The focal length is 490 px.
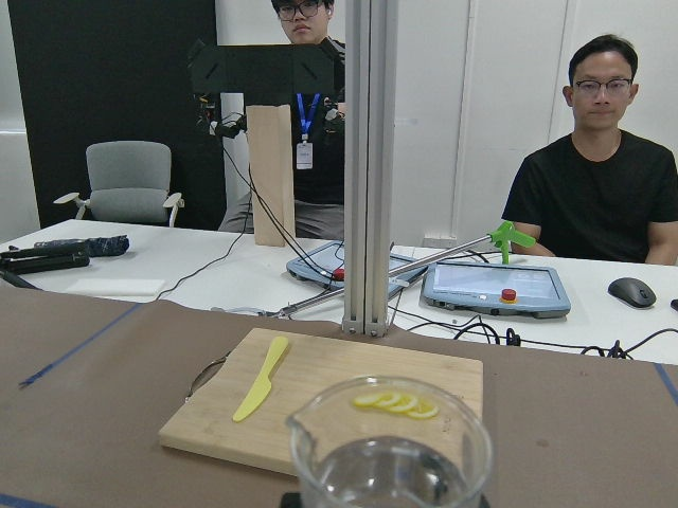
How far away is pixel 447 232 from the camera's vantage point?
2637 mm

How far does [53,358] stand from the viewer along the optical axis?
26.97 inches

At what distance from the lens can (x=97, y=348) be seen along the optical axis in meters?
0.708

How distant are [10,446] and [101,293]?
24.95 inches

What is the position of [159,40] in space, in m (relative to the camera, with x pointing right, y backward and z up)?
(-0.914, -2.474, 1.072)

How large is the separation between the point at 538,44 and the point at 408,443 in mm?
2511

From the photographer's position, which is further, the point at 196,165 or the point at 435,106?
the point at 196,165

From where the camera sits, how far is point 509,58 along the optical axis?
2.299 metres

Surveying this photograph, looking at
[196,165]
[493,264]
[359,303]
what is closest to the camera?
[359,303]

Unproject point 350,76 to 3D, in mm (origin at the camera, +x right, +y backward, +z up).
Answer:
(12, -606, 218)

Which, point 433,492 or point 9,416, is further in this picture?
point 9,416

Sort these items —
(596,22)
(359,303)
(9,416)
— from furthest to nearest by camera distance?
(596,22) > (359,303) > (9,416)

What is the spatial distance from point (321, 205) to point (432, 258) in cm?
62.7

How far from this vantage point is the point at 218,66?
1.293 meters

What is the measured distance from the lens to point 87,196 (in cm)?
283.7

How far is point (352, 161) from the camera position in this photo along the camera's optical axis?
64.7cm

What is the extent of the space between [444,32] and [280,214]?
1.468 m

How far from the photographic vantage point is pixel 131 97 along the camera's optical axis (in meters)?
2.593

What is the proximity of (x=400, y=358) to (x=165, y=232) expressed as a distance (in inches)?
44.39

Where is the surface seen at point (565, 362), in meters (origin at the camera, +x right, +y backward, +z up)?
(0.308, -0.671, -0.151)

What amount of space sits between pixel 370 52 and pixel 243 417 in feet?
1.471

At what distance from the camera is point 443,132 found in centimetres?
247.2

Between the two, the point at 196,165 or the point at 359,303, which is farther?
the point at 196,165
